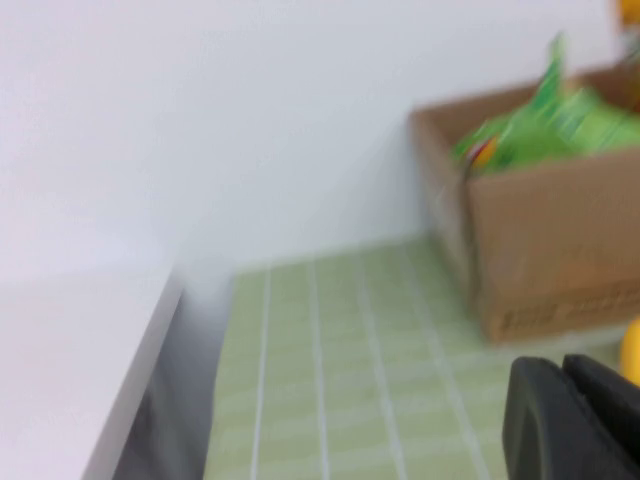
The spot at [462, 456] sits 15.1 in from the camera.
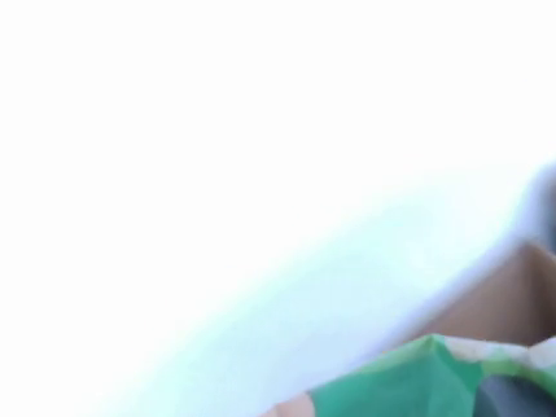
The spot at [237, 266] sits 16.7 in from the camera.
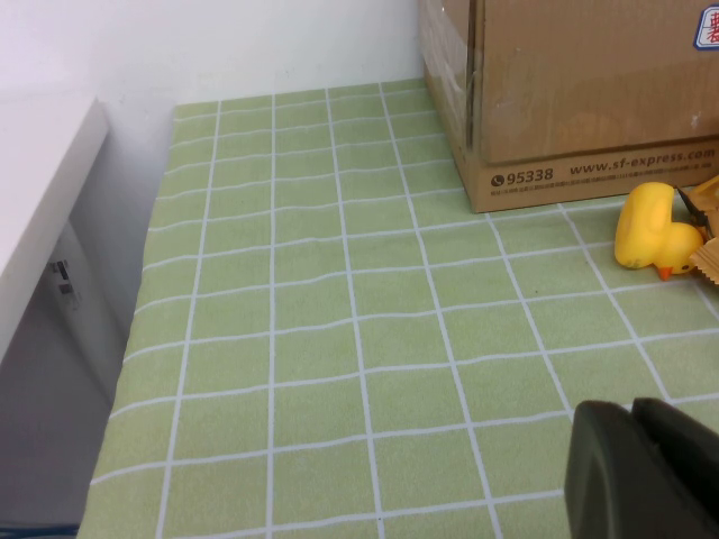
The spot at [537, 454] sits 12.3 in from the camera.
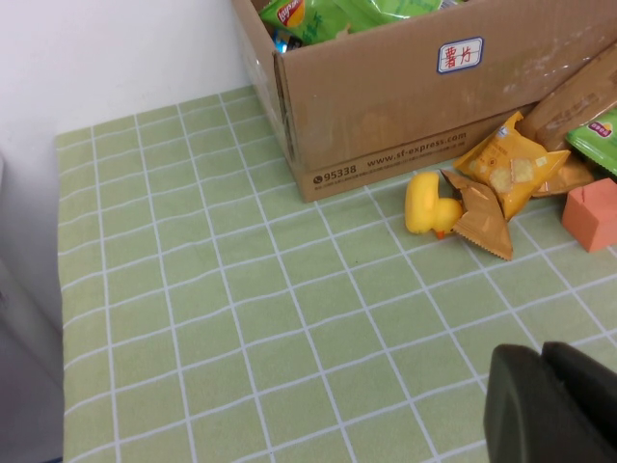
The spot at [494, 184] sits 19.0 in from the camera.
